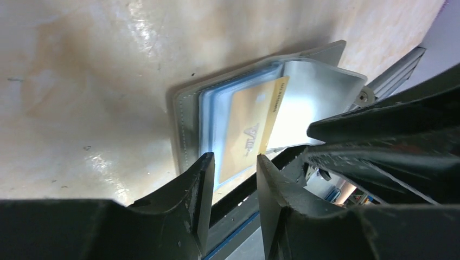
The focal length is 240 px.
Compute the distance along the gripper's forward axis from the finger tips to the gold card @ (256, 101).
3.8 centimetres
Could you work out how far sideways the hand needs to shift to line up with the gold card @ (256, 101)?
1.5 centimetres to the right
